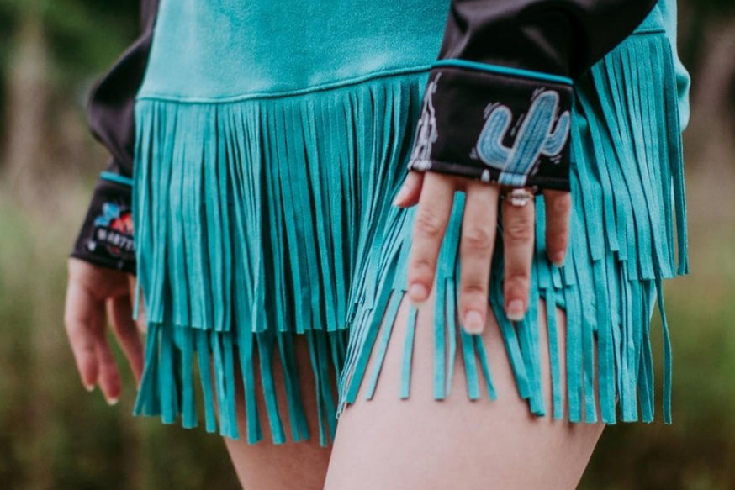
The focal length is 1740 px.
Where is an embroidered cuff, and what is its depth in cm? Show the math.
Position in the image: (495, 124)
Edge pixels: (421, 112), (569, 136)
Size in pixels = √((569 - 421)² + (136 - 112)²) = 150 px
Physical size ≈ 9.8 cm
Depth = focal length · physical size / size in pixels = 1740 · 9.8 / 150 = 113.7 cm
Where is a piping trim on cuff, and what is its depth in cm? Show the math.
Position in the image: (501, 69)
Edge pixels: (437, 60), (572, 81)
Size in pixels = √((572 - 437)² + (81 - 60)²) = 137 px
Physical size ≈ 8.9 cm
Depth = focal length · physical size / size in pixels = 1740 · 8.9 / 137 = 113.0 cm
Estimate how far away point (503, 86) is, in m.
1.14
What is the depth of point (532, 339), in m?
1.19
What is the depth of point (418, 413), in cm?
116.0
